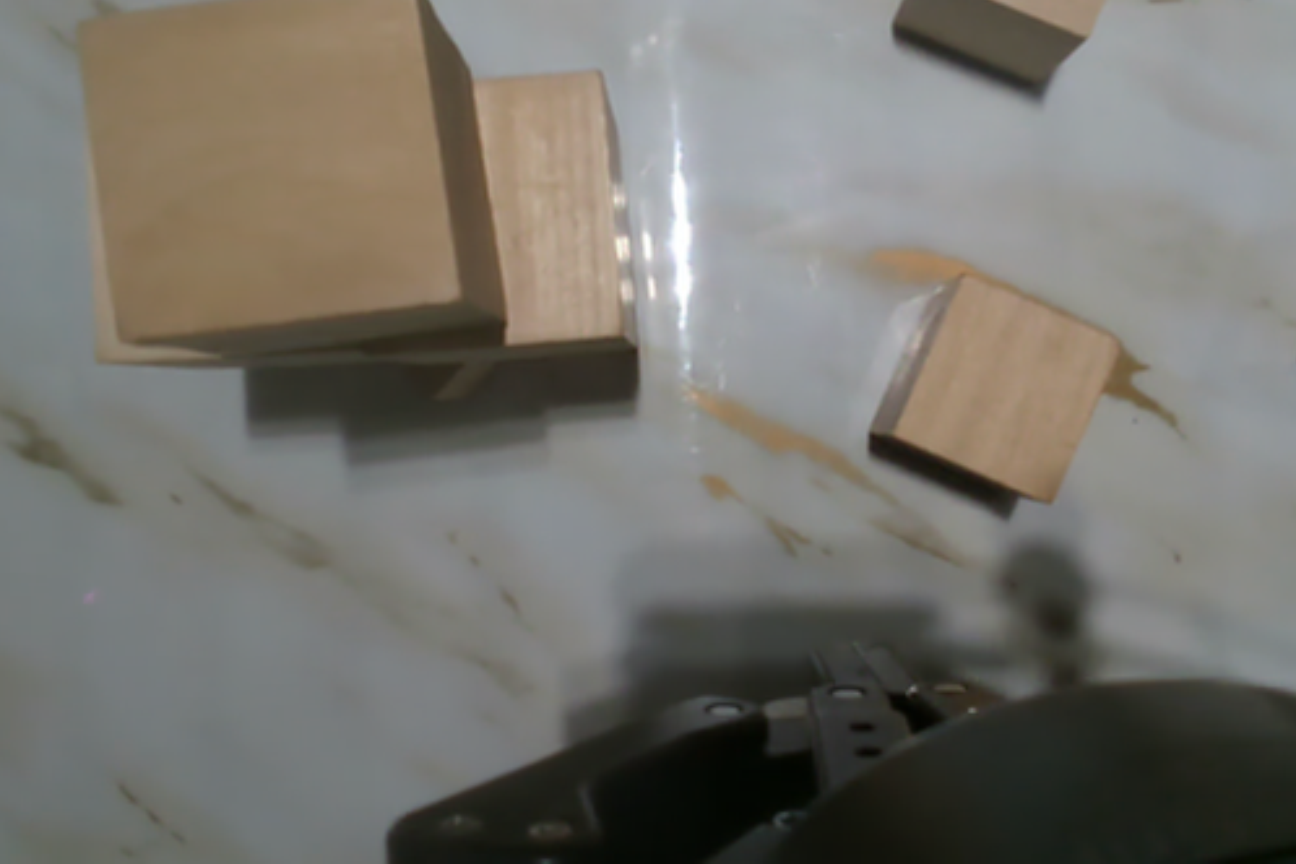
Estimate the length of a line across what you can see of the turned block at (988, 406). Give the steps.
Physical span ≈ 5.1 cm
Endpoints: (961, 469), (1034, 303)
Span in pixels = √((1034 - 961)² + (469 - 303)²) = 181 px
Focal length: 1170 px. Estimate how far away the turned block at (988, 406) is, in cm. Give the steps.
Depth = focal length × physical span / span in pixels = 1170 × 5.1 / 181 = 33.0 cm
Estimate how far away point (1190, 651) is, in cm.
37.4
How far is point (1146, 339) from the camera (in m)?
0.38
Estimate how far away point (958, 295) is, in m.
0.33
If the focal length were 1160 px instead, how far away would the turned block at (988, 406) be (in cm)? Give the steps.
Depth = focal length × physical span / span in pixels = 1160 × 5.1 / 181 = 32.7 cm
